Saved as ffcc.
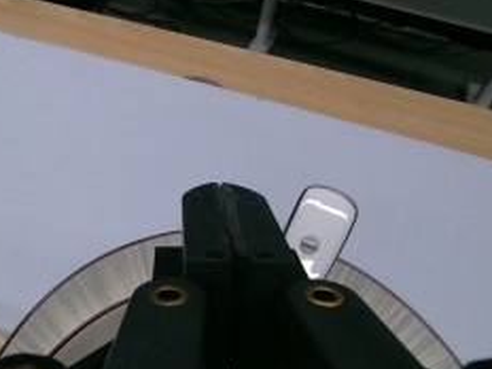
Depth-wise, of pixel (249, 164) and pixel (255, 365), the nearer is pixel (255, 365).
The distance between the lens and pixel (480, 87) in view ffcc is 64.3 in.
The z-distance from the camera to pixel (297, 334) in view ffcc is 2.7 in.
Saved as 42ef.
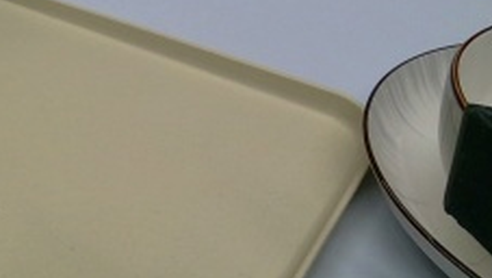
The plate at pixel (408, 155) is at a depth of 9.2 in.
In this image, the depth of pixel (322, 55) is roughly 12.4 in.
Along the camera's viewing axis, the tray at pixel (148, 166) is 9.0 in out.
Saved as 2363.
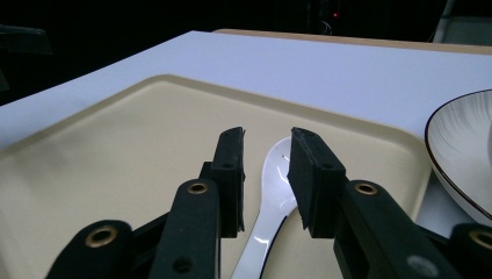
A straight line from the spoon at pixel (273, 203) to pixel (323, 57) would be 11.3 in long.
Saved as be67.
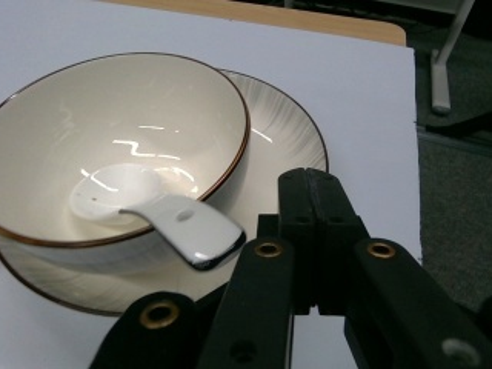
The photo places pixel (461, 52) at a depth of 60.8 in.
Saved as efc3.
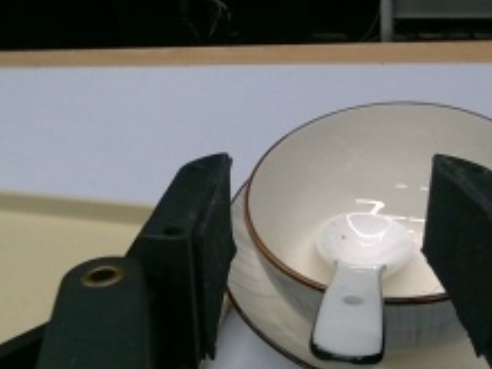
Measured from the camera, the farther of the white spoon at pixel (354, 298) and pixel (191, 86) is pixel (191, 86).
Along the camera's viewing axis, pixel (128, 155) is 14.9 in out.
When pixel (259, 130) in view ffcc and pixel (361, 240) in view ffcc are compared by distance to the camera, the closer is pixel (361, 240) in view ffcc.
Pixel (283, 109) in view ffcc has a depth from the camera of 13.3 in.
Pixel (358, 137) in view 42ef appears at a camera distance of 9.7 in.
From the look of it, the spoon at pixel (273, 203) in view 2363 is 7.2 in from the camera.
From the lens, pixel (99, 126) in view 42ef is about 9.8 in away.
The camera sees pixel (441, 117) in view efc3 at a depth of 8.4 in.
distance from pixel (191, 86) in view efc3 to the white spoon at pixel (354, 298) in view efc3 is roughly 14.2 in
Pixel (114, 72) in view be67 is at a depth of 7.2 in.
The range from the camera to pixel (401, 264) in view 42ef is 7.9 in.
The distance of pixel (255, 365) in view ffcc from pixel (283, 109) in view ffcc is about 10.6 in.
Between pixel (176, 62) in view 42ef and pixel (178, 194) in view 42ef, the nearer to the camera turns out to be pixel (178, 194) in view 42ef.
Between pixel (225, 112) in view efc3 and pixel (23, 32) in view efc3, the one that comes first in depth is pixel (225, 112) in view efc3.
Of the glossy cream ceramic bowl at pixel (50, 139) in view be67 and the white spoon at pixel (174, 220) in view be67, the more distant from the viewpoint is the glossy cream ceramic bowl.
